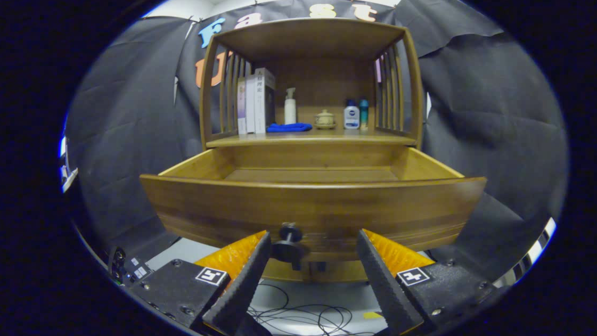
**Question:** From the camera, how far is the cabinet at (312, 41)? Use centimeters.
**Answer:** 41.9 centimeters

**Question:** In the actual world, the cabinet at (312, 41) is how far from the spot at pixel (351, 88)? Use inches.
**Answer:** 11.2 inches

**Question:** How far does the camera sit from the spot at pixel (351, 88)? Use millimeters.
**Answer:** 610 millimeters

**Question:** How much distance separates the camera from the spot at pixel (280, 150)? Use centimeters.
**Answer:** 46.1 centimeters

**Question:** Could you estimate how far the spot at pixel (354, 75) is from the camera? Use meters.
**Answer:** 0.589 meters

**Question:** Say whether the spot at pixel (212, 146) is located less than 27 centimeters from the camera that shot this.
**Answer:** no

